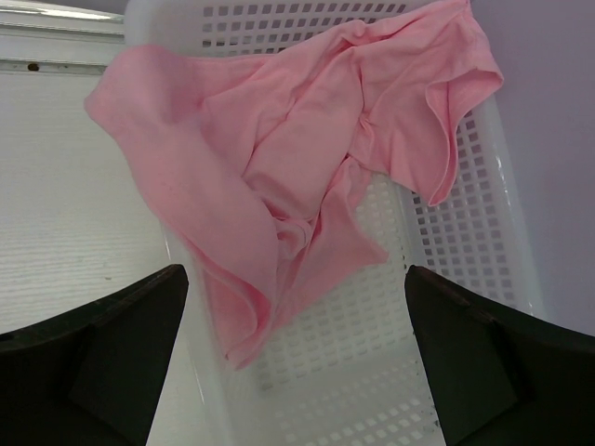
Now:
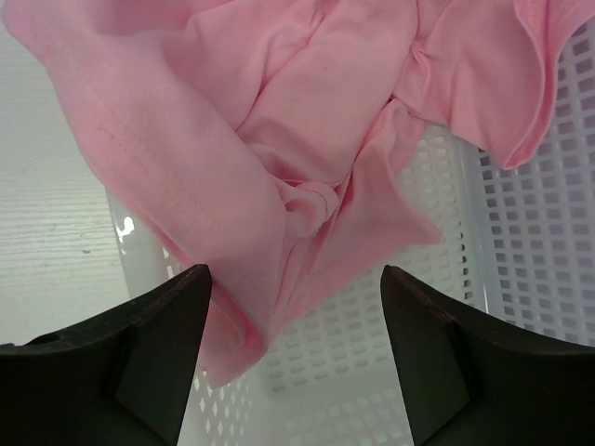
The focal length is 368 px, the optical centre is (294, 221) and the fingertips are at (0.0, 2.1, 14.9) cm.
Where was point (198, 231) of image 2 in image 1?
[226, 253]
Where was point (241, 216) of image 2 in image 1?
[251, 241]
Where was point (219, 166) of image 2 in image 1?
[237, 207]
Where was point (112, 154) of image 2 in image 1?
[170, 201]
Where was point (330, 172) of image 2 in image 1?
[305, 210]
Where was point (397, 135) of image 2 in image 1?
[352, 182]
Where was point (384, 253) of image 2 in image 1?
[346, 272]
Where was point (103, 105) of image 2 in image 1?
[164, 168]
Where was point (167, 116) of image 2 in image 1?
[205, 174]
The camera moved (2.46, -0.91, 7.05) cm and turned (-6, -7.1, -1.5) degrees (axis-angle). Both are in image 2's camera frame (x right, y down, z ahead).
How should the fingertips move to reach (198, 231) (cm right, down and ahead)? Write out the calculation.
Match in image 1: (226, 253)
Lens distortion: small
With the camera's turn undone = (226, 253) rotated by (6, 7.1, 1.5) degrees = (272, 213)
Parallax in x = 272 - 198 = 74 px
Pixels from centre = 272 - 294 = -22 px
Depth = (focal length × move right - pixels from centre × move ahead) / parallax = (368 × 2.46 - (-22) × 7.05) / 74 = (905.28 - (-155.1)) / 74 = 1060.38 / 74 = 14.3 cm
Right of the camera = (x - centre x) × depth / focal length = (198 - 294) × 14.3 / 368 = -3.7 cm
Down from the camera = (y - centre y) × depth / focal length = (231 - 221) × 14.3 / 368 = 0.4 cm
From the fingertips = (right, down, depth) - fingertips = (-3.7, 0.4, 14.3) - (0.0, 2.1, 14.9) = (-3.7, -1.7, -0.6) cm
Is that point where the fingertips would close? maybe
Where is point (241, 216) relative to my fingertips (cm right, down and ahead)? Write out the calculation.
Match in image 1: (251, 241)
Lens distortion: small
With the camera's turn undone = (251, 241) rotated by (6, 7.1, 1.5) degrees = (297, 202)
Parallax in x = 297 - 241 = 56 px
Pixels from centre = 297 - 294 = 3 px
Depth = (focal length × move right - pixels from centre × move ahead) / parallax = (368 × 2.46 - 3 × 7.05) / 56 = (905.28 - 21.15) / 56 = 884.13 / 56 = 15.8 cm
Right of the camera = (x - centre x) × depth / focal length = (241 - 294) × 15.8 / 368 = -2.3 cm
Down from the camera = (y - centre y) × depth / focal length = (216 - 221) × 15.8 / 368 = -0.2 cm
From the fingertips = (right, down, depth) - fingertips = (-2.3, -0.2, 15.8) - (0.0, 2.1, 14.9) = (-2.3, -2.3, 0.9) cm
Is that point where the fingertips would close? no
